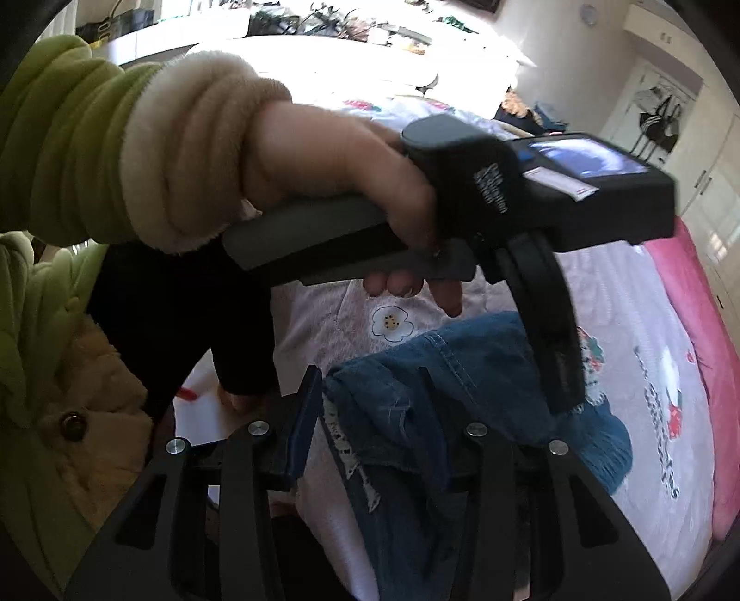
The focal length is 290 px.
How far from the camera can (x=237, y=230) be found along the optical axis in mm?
121

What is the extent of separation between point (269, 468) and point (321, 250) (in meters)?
0.089

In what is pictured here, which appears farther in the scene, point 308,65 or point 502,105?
point 502,105

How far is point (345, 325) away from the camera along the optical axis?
0.208 m

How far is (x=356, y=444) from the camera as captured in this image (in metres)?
0.147

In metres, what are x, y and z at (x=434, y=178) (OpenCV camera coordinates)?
(0.019, -0.035, 0.072)

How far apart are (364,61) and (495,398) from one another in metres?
1.444

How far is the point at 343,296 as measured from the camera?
0.221 meters

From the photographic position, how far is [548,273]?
0.254 feet

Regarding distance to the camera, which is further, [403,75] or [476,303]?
[403,75]

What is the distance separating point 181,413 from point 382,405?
0.628m

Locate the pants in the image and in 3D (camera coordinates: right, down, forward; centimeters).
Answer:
(391, 385), at (1.4, 4.6, 15.6)

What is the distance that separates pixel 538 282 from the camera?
0.079 meters

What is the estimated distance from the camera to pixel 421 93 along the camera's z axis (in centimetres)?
114.3

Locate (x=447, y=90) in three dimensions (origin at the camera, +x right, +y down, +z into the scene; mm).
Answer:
(441, -1174, 1182)

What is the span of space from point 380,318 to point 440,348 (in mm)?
58

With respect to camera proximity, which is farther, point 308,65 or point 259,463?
point 308,65

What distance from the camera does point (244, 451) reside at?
0.067m

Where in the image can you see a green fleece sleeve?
(69, 148)
